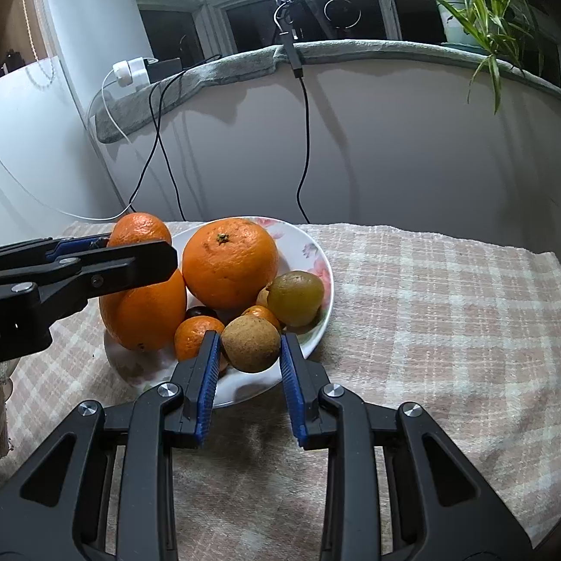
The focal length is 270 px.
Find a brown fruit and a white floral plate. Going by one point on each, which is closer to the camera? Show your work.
Brown fruit: at (250, 339), depth ≈ 11.1 cm
White floral plate: at (143, 370), depth ≈ 16.1 cm
Comparison: 11.1 < 16.1
Closer to the camera: brown fruit
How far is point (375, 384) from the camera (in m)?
0.141
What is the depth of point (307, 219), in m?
0.451
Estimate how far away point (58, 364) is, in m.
0.211
